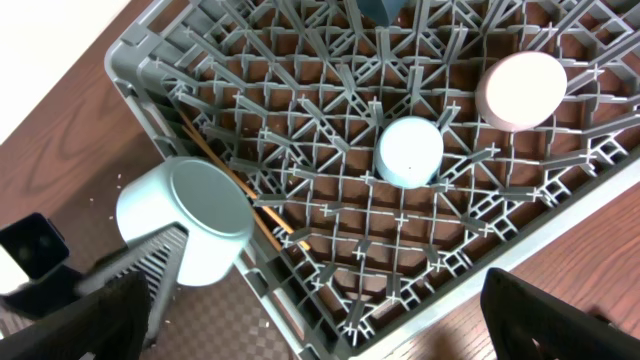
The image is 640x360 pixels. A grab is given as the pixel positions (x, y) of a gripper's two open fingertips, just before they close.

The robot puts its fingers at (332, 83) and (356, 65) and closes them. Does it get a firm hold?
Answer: Yes

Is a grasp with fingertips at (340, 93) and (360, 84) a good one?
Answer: No

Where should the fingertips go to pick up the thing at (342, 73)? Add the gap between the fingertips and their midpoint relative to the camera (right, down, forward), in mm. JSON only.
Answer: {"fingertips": [[332, 82], [358, 69]], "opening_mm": 35, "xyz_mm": [35, -125, 397]}

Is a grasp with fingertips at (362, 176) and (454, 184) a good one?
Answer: No

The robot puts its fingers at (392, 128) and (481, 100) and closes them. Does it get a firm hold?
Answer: No

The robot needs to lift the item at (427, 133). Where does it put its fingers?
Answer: [[368, 148], [451, 159]]

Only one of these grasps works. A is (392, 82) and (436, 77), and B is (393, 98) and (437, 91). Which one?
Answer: A

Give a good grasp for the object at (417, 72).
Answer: [[405, 99], [424, 62]]

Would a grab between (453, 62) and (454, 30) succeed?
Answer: No

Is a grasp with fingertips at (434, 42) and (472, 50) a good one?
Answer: Yes

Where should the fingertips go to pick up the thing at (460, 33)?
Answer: [[437, 43], [470, 49]]

